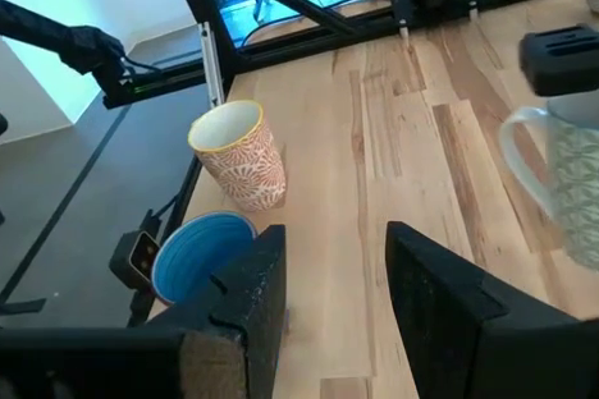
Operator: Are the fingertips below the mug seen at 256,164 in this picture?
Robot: Yes.
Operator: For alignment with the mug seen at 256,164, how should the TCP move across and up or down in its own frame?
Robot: Go 0.053 meters left and 0.090 meters down.
